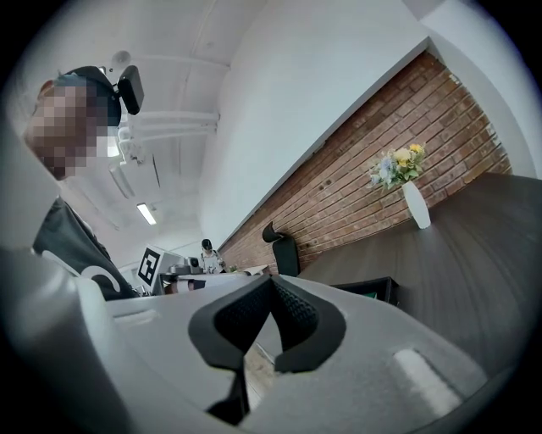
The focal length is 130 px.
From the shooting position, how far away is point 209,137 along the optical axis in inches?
69.16

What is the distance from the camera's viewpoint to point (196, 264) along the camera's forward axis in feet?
0.673

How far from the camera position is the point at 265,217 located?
141.2 cm

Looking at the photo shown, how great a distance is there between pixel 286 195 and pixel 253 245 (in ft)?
3.310

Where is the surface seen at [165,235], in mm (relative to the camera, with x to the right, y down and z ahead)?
(-3342, 649, 3270)

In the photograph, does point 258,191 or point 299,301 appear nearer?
point 299,301

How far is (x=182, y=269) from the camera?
0.168 meters

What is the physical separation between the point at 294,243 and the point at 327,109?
0.888 meters

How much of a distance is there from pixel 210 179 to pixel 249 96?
1566mm

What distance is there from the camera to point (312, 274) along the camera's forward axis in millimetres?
661

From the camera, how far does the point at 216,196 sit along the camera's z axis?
2082 millimetres

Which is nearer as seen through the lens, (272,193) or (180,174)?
(272,193)

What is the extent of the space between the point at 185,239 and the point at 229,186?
3211 mm

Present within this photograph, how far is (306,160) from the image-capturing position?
869 millimetres

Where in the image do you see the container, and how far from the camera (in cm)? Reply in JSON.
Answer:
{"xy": [373, 291], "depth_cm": 22.2}

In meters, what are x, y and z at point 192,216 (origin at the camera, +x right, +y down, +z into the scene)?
(-2.718, 0.076, 3.913)

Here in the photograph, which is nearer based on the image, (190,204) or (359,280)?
(359,280)

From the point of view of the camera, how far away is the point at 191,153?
1.991 m
